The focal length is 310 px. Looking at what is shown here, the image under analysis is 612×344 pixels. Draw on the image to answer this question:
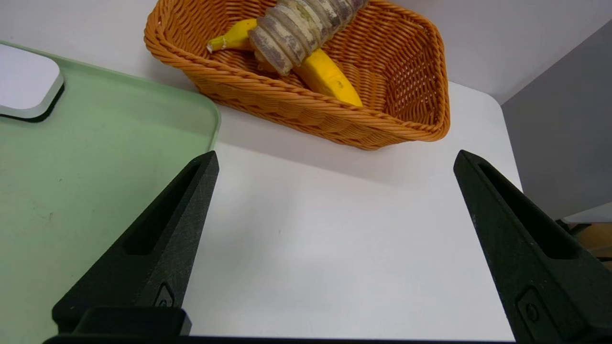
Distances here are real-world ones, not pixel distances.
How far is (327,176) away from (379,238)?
0.086 m

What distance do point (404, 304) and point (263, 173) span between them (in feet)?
0.625

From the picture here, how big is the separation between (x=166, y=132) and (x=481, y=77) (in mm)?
457

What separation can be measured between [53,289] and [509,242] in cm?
29.2

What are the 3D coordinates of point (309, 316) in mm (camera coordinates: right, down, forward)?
(1, 125, 270)

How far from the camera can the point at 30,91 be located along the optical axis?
266 mm

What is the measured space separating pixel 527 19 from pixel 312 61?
0.958 ft

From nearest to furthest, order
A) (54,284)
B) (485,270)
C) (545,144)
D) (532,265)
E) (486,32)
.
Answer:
(532,265)
(54,284)
(485,270)
(486,32)
(545,144)

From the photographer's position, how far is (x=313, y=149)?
35.3 cm

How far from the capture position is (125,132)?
0.300m

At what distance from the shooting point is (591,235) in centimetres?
127.1

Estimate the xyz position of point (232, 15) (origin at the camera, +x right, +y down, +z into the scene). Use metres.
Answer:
(-0.094, -0.199, 0.385)

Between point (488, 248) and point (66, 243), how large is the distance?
291 millimetres

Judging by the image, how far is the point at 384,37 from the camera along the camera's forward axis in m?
0.396

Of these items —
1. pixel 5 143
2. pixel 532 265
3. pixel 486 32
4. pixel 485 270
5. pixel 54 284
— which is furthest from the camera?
pixel 486 32

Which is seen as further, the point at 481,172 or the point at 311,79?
the point at 311,79

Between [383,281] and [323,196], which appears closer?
[383,281]

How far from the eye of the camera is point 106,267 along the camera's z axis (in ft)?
0.228

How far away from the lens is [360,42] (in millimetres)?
402

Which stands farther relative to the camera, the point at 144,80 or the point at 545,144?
the point at 545,144

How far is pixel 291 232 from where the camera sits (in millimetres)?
302

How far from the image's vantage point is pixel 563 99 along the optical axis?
2.008 feet

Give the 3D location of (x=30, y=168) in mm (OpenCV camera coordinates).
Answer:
(-237, -5, 262)
